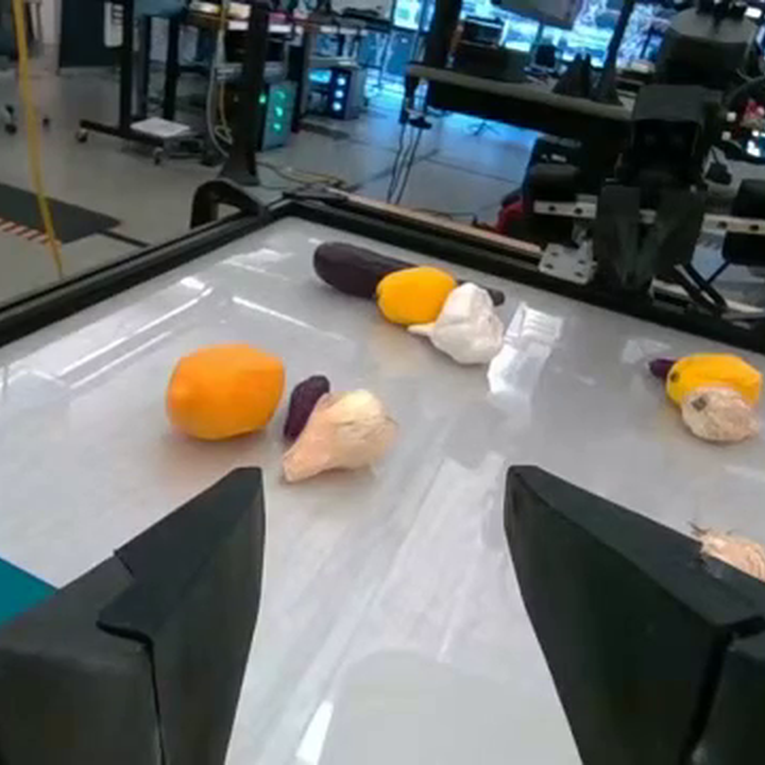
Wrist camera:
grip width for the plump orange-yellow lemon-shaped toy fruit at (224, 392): 6.5 centimeters
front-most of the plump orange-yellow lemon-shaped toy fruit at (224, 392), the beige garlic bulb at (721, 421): the plump orange-yellow lemon-shaped toy fruit
